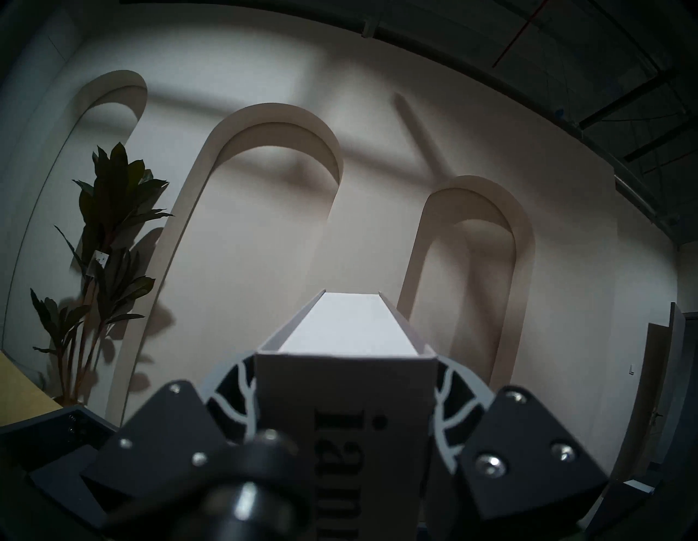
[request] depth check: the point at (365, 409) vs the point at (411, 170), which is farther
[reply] The point at (411, 170)
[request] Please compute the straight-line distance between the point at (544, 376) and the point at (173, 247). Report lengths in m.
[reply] 2.33 m
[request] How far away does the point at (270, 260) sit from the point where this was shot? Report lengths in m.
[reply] 1.53 m
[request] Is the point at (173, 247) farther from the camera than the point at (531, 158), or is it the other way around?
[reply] The point at (531, 158)
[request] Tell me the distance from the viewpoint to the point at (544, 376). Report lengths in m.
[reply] 1.44 m
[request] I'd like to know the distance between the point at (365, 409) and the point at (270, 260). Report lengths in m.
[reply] 1.53 m
